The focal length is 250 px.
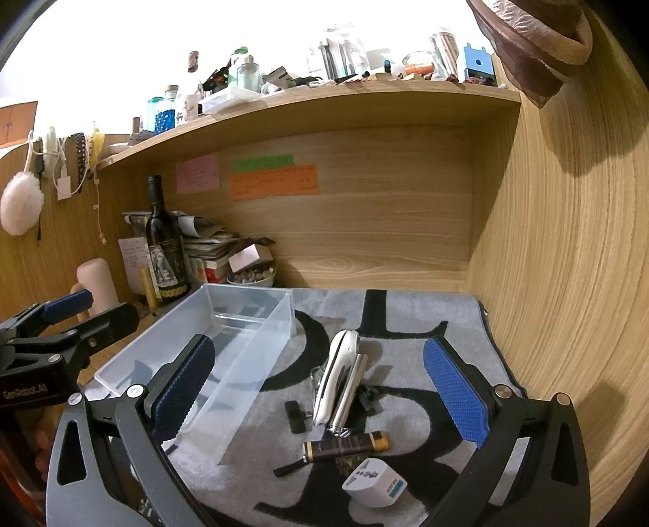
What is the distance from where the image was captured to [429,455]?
171mm

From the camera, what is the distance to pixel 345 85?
0.227 meters

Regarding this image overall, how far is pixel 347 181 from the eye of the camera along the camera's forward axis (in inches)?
18.77

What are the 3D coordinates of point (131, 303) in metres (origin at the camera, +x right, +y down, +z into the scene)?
(-0.480, 0.087, 0.515)

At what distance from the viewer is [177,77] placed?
47.7 cm

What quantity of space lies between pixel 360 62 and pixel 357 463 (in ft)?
1.941

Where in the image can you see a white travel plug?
(375, 482)

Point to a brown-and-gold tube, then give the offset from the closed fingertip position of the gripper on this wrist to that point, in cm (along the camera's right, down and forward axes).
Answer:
[345,446], offset (2.5, 12.7, 6.0)

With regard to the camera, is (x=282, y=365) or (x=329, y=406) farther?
(x=282, y=365)

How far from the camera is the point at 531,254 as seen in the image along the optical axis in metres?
0.215

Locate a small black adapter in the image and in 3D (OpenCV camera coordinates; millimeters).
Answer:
[295, 415], at (-23, 158, 237)

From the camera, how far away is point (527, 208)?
0.217 m

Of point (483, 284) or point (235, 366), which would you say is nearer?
point (235, 366)

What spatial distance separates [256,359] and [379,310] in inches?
9.71

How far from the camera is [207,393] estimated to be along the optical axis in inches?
10.54

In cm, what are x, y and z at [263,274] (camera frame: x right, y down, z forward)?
(-11.2, 1.1, 51.4)

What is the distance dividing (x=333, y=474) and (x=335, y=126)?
1.658 feet

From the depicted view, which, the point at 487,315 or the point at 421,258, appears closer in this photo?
the point at 487,315

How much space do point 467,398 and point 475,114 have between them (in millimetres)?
387

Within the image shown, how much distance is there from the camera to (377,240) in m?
0.504
